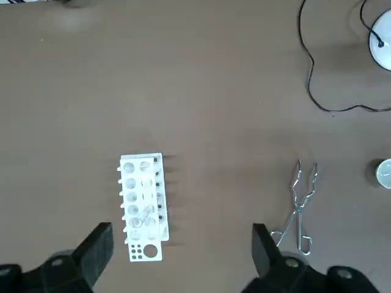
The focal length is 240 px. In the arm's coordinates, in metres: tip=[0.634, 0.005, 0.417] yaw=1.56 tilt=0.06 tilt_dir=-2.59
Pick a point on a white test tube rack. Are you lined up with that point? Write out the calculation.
White test tube rack: pixel (144, 205)
Where the gripper would land: (202, 158)
Offset right in the image ≈ -0.117 m
Offset up in the image ≈ -0.090 m
Image right, in the arm's axes = (cos(yaw), sin(yaw)) = (cos(1.56), sin(1.56)) = (0.011, 1.000)
Image up, in the arm's axes = (-sin(yaw), cos(yaw)) = (-1.000, 0.011)
Move = offset right × image right + offset up × image up = -0.117 × (0.011, 1.000) + (-0.090) × (-1.000, 0.011) = (0.089, -0.118) m
Target = tip + move = (0.634, 0.005) + (0.089, -0.118) = (0.723, -0.113) m
Length of the move = √(0.089² + (-0.118)²) = 0.148 m
Lined up (within 0.02 m)? 0.148 ≥ 0.02, so no
